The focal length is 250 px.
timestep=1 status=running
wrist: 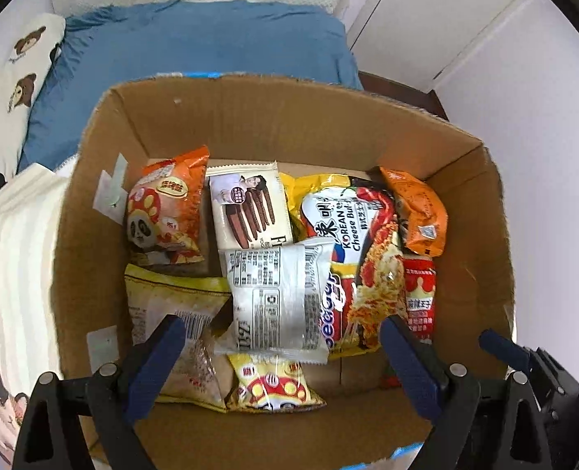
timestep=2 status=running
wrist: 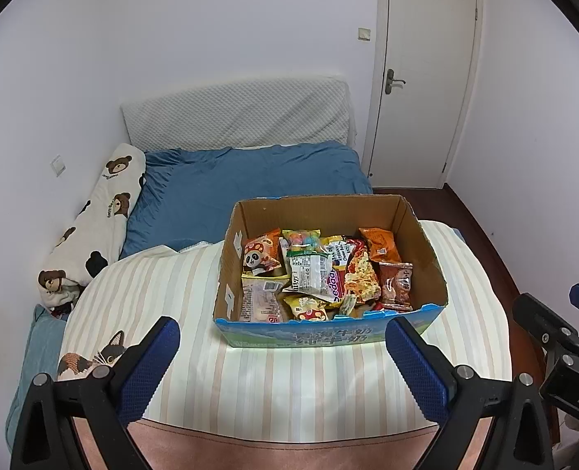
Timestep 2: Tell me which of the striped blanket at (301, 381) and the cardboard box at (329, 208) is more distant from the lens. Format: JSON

{"result": "cardboard box"}

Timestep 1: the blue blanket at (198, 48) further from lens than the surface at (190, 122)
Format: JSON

{"result": true}

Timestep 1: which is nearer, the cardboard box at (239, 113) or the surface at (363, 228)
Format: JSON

{"result": "cardboard box at (239, 113)"}

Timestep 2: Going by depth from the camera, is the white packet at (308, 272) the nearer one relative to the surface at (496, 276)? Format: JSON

{"result": true}

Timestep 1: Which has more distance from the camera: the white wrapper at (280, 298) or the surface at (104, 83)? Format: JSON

{"result": "surface at (104, 83)"}

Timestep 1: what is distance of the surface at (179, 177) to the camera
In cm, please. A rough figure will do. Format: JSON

{"result_cm": 17}

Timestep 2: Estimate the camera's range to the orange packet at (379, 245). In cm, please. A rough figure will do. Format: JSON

{"result_cm": 46}

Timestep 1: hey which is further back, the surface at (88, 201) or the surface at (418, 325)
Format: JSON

{"result": "surface at (418, 325)"}

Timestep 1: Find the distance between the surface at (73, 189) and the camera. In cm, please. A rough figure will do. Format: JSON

{"result_cm": 11}

